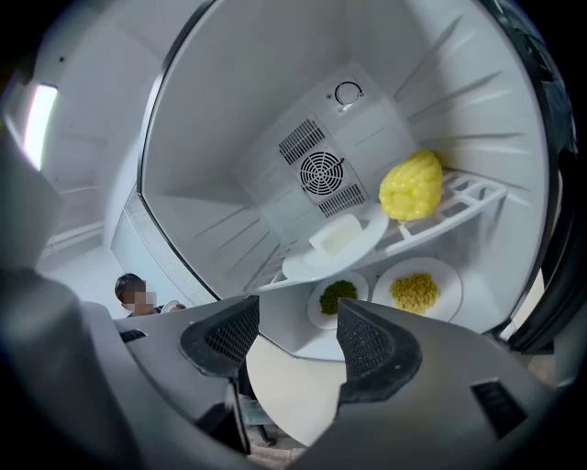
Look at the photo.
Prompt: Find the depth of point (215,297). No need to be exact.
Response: Depth: 0.21 m.

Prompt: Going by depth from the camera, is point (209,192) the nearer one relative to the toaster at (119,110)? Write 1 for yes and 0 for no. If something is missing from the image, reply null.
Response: null

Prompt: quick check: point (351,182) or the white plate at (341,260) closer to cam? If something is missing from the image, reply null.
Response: The white plate at (341,260) is closest.

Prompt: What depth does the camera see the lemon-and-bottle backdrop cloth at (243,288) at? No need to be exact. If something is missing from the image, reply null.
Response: null

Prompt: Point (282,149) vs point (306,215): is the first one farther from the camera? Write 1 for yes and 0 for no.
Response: 0

